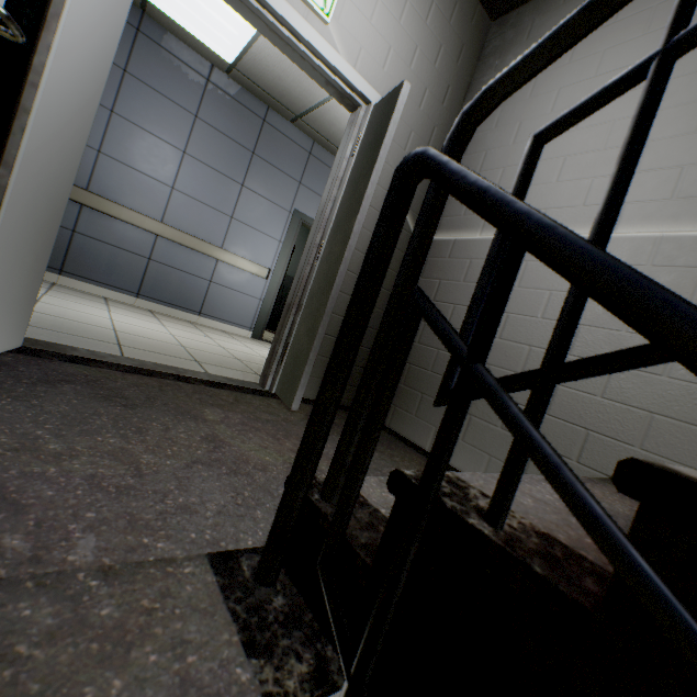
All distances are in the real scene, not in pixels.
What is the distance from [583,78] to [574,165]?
60 cm

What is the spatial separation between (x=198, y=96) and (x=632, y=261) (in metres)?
5.21

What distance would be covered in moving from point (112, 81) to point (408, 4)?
11.8 feet

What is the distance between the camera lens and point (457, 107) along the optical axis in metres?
2.85

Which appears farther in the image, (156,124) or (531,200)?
(156,124)

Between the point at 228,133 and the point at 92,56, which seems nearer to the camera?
the point at 92,56

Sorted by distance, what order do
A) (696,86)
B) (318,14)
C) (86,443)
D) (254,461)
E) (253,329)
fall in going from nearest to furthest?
1. (86,443)
2. (254,461)
3. (696,86)
4. (318,14)
5. (253,329)

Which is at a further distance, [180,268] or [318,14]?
[180,268]

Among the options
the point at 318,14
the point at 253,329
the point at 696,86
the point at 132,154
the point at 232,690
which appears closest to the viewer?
the point at 232,690

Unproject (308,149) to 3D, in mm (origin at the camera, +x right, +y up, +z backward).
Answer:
(-624, 3142, -5551)

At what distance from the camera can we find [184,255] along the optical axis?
488 centimetres

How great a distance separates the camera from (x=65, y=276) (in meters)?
4.19

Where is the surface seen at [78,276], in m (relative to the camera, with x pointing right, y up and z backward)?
(-3.27, 0.88, -4.26)

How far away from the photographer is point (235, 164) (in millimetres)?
4983

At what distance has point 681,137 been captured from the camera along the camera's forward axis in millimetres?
1700

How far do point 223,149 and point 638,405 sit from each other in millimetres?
5376

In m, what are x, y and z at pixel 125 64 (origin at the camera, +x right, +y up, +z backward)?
(-2.58, 3.29, -4.07)

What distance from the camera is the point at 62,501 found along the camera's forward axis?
30.3 inches

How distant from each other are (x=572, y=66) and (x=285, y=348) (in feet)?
8.49

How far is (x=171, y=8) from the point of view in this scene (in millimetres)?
3837

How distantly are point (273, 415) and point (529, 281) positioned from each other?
1688 mm

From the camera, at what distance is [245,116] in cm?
492

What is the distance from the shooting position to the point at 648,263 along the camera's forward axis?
5.50 feet
